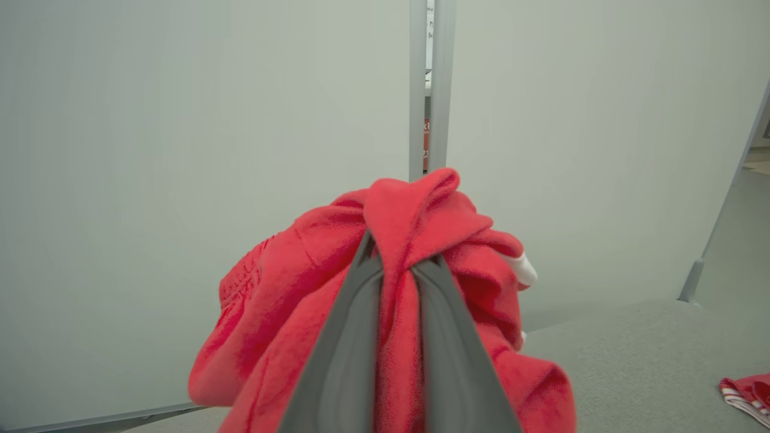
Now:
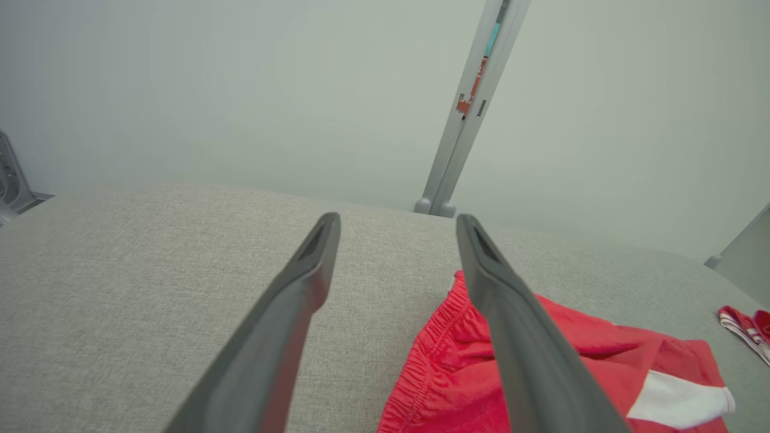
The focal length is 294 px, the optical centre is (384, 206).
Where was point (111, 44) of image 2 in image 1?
[74, 268]
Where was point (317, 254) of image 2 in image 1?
moved
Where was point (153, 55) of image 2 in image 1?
[117, 267]
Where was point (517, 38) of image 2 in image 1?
[457, 161]
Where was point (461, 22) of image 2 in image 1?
[403, 163]
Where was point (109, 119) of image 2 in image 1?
[84, 332]
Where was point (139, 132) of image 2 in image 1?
[116, 336]
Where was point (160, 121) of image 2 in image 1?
[135, 321]
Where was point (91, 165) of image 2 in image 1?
[74, 377]
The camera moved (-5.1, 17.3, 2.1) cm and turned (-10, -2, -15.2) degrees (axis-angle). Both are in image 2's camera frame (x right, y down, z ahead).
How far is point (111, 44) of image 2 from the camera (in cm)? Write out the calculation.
Match in image 1: (74, 268)
Lens distortion: too large to triangulate
Estimated depth ≈ 52.3 cm
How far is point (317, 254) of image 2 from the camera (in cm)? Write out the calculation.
Match in image 1: it moved, so can't triangulate
Estimated depth ≈ 8.4 cm
